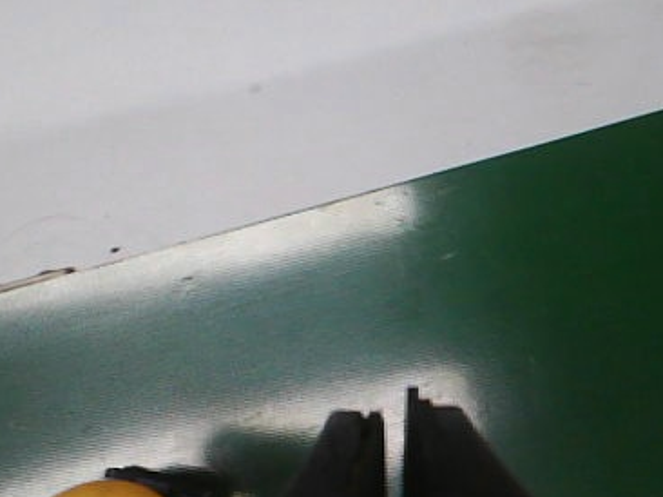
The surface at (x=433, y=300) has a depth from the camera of 27.7cm.
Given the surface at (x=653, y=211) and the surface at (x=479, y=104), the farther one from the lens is the surface at (x=479, y=104).
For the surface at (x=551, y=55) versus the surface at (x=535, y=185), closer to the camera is the surface at (x=535, y=185).
